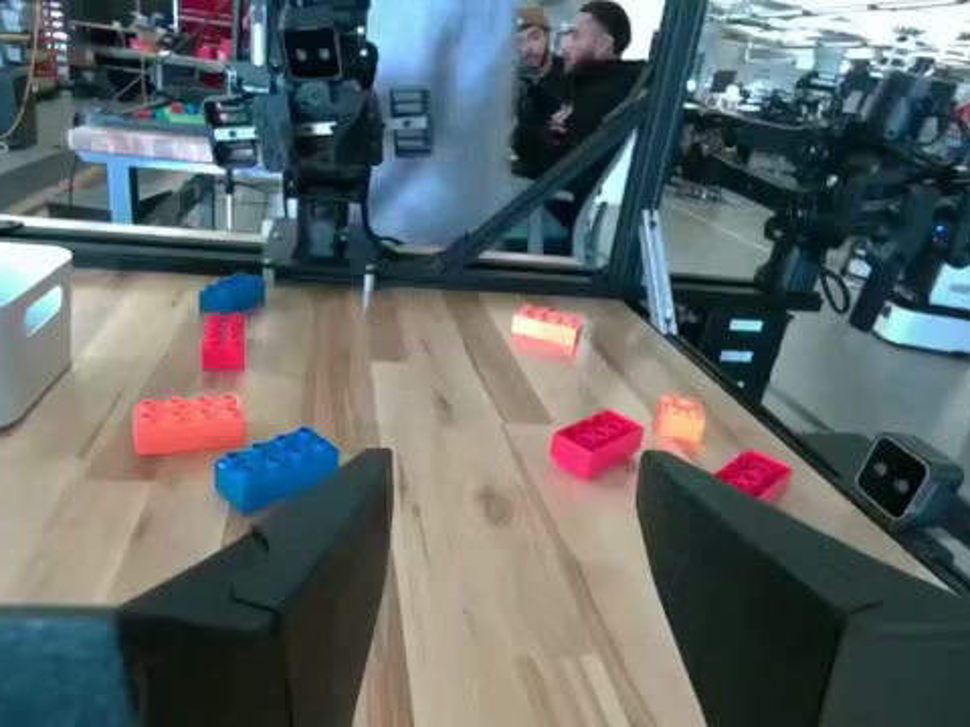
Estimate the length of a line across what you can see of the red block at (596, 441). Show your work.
Physical span ≈ 3.2 cm
Edges: (586, 421), (608, 464)
Span in pixels = √((608 - 586)² + (464 - 421)²) = 48 px
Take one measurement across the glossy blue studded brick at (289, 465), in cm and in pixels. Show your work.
Physical span ≈ 6.8 cm
Edges: (219, 490), (335, 449)
Span in pixels = √((335 - 219)² + (490 - 449)²) = 123 px
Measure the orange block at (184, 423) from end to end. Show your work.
Physical span ≈ 6.2 cm
Edges: (135, 428), (243, 419)
Span in pixels = √((243 - 135)² + (428 - 419)²) = 108 px
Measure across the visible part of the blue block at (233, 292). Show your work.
Physical span ≈ 5.7 cm
Edges: (201, 292), (263, 292)
Span in pixels = 263 - 201 = 62 px
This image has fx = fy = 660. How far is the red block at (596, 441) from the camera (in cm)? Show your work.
Depth = focal length × physical span / span in pixels = 660 × 3.2 / 48 = 44.0 cm
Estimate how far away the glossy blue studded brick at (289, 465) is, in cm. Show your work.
Depth = focal length × physical span / span in pixels = 660 × 6.8 / 123 = 36.5 cm
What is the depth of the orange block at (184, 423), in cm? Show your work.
Depth = focal length × physical span / span in pixels = 660 × 6.2 / 108 = 37.9 cm
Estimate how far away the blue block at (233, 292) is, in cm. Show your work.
Depth = focal length × physical span / span in pixels = 660 × 5.7 / 62 = 60.7 cm
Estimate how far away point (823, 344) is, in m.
3.355
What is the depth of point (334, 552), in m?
0.070
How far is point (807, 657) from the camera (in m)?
0.065
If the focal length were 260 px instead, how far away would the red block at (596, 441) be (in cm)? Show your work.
Depth = focal length × physical span / span in pixels = 260 × 3.2 / 48 = 17.3 cm
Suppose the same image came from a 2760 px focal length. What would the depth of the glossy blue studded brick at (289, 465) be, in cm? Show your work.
Depth = focal length × physical span / span in pixels = 2760 × 6.8 / 123 = 152.6 cm
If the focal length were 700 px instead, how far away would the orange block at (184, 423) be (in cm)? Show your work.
Depth = focal length × physical span / span in pixels = 700 × 6.2 / 108 = 40.2 cm
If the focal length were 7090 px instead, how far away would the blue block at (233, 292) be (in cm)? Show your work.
Depth = focal length × physical span / span in pixels = 7090 × 5.7 / 62 = 651.8 cm
